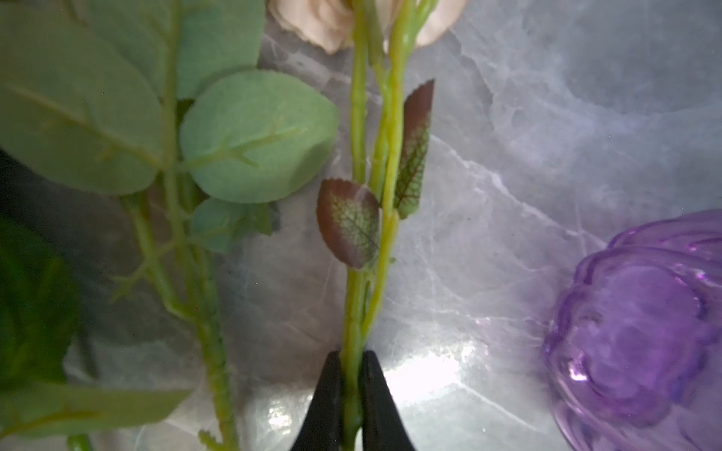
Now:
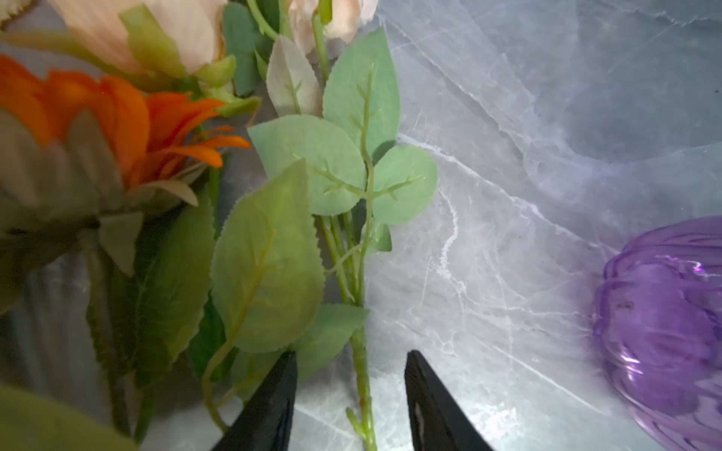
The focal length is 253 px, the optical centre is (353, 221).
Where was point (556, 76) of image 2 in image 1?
out of view
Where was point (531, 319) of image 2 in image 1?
[466, 325]
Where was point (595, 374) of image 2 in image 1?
[538, 389]
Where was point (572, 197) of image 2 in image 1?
[556, 164]
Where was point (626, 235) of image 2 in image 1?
[621, 220]
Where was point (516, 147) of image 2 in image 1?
[485, 84]
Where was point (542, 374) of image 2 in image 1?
[471, 388]
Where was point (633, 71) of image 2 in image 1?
out of view
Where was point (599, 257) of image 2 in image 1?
[577, 250]
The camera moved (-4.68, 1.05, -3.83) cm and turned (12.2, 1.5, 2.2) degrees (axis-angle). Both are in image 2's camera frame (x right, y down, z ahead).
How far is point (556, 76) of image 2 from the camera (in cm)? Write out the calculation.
Same point in image 1: out of view, so can't triangulate
Depth ≈ 15.2 cm
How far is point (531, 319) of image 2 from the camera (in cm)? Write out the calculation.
Same point in image 1: (466, 325)
Lens distortion: small
Without the rotation = (466, 325) rotated by (-12.2, -1.5, -2.2) degrees = (476, 388)
Shift in y = 388 − 319 = 69 px
Pixels from centre = 388 − 221 = 167 px
Depth = (focal length × move down − pixels from centre × move ahead) / shift = (253 × 1.05 − 167 × (-3.83)) / 69 = (265.65 − (-639.61)) / 69 = 905.26 / 69 = 13.1 cm
